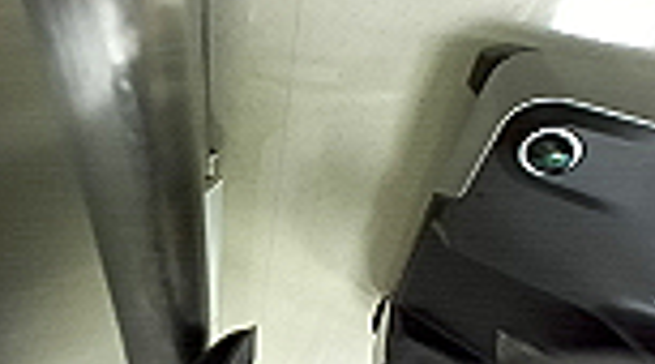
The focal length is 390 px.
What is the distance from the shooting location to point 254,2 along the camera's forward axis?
725mm

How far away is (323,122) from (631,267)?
54.0 centimetres

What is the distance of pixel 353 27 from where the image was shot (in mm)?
684

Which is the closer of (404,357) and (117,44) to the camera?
(117,44)

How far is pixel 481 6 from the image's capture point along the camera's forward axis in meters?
0.602

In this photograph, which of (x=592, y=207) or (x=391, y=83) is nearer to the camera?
(x=592, y=207)

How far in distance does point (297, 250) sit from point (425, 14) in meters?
0.619

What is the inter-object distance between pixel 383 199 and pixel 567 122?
464 mm

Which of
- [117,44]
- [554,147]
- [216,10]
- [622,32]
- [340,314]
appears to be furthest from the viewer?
[340,314]

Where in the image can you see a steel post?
(117,156)

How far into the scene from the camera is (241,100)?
0.839 m

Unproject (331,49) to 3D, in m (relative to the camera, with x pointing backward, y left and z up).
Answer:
(-0.715, -0.008, 0.247)

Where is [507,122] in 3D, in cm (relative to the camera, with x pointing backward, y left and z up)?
(-41.1, -18.9, 6.3)

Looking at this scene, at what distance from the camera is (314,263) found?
3.239 feet

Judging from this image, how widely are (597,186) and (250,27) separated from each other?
63.2 centimetres

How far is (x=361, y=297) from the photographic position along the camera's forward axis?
990mm

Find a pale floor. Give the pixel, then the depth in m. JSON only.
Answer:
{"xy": [310, 190], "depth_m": 0.883}

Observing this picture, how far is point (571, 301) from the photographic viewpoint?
0.470 meters

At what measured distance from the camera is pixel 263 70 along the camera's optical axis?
2.583 feet
